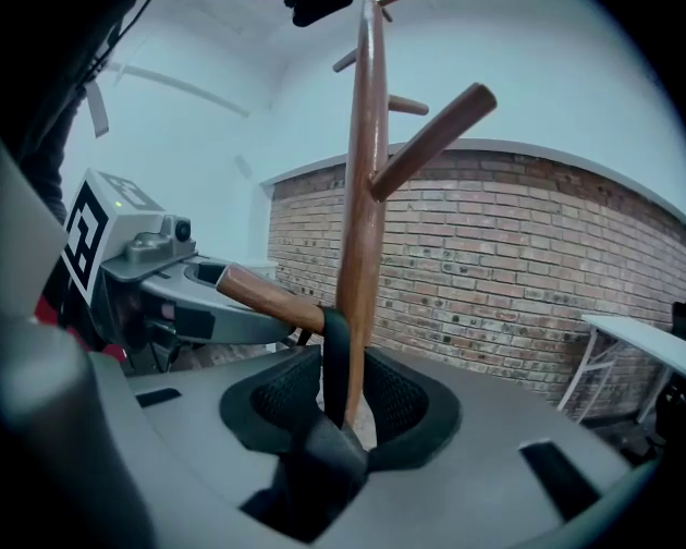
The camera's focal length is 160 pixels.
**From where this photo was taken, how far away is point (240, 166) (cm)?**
The camera is 113.5 cm from point (240, 166).

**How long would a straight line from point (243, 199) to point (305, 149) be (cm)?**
They're about 69.9 cm apart.

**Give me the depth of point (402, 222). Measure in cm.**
Looks like 80.5 cm.

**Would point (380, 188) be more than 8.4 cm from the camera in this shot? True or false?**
true

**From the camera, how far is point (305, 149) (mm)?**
Roughly 951 mm from the viewpoint.

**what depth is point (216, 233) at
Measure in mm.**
Depth: 1121 mm.

